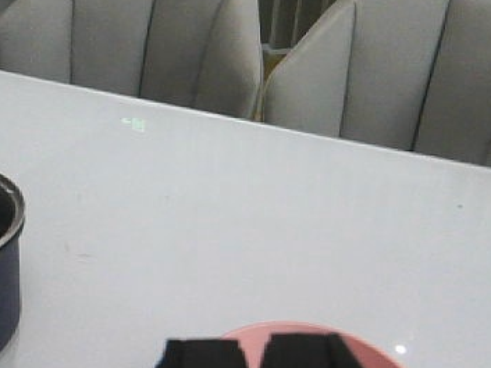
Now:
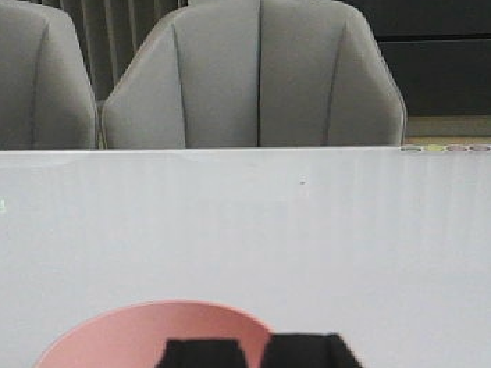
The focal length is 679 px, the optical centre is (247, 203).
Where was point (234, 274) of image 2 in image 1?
[376, 294]
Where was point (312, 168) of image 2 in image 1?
[471, 190]
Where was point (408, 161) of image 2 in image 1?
out of view
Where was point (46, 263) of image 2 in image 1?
[199, 237]
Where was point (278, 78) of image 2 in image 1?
[451, 77]
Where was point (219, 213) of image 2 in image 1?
[368, 220]
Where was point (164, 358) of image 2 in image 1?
on the gripper
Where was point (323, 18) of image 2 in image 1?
out of view
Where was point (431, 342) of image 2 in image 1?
out of view
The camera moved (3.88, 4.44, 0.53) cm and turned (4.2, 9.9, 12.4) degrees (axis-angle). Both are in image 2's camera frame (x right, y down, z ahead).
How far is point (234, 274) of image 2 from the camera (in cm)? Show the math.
Same point in image 1: (376, 294)
Lens distortion: small
Without the rotation = (376, 294) rotated by (-4.2, -9.9, -12.4) degrees = (280, 325)
Disparity in y = 325 − 274 = 51 px
Pixels from centre = 325 − 203 = 122 px
Depth = (focal length × move down − pixels from centre × move ahead) ÷ disparity = (679 × 4.44 − 122 × 0.53) ÷ 51 = (3014.76 − 64.66) ÷ 51 = 2950.1 ÷ 51 = 57.8 cm
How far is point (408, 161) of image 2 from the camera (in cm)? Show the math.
Same point in image 1: out of view, so can't triangulate
Estimated depth ≈ 81.6 cm
